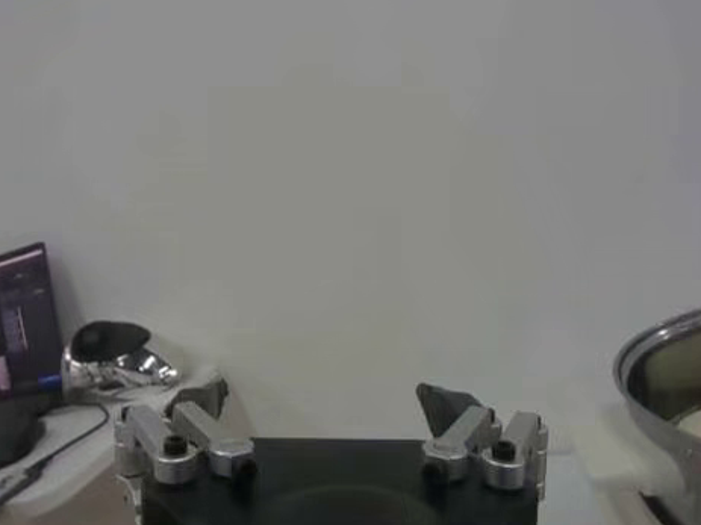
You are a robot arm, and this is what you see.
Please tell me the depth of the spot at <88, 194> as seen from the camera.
30.7 in
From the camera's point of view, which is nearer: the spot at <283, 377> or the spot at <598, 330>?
the spot at <598, 330>
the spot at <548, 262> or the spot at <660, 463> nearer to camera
the spot at <660, 463>
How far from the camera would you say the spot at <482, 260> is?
26.1 in
